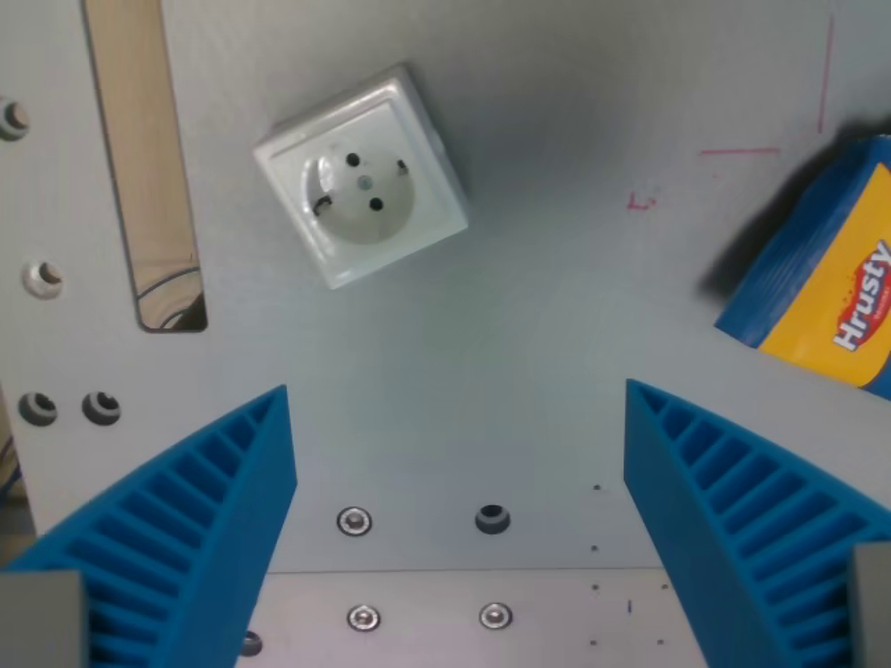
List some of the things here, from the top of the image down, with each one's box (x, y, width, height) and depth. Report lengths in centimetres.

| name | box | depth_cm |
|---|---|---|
| white power socket | [255, 67, 213, 221] | 32.6 |
| blue yellow snack package | [716, 136, 175, 262] | 34.4 |

